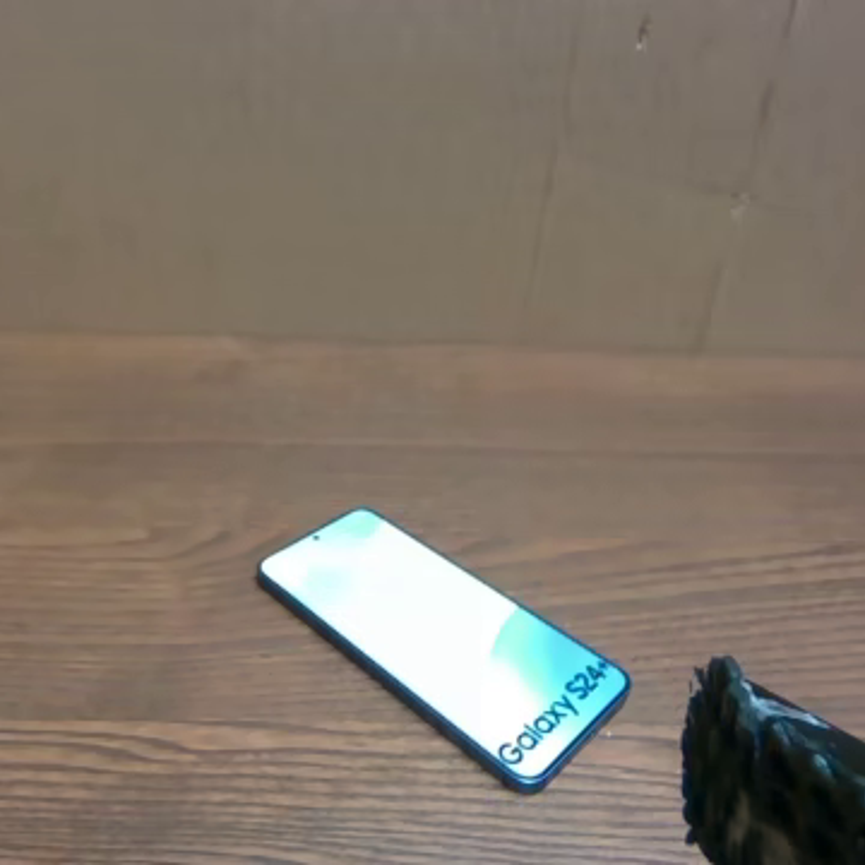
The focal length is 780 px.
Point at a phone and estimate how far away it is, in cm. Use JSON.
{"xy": [488, 671], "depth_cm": 31.5}
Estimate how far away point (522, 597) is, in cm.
36.9
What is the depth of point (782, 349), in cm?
63.7
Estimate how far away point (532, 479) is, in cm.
45.7
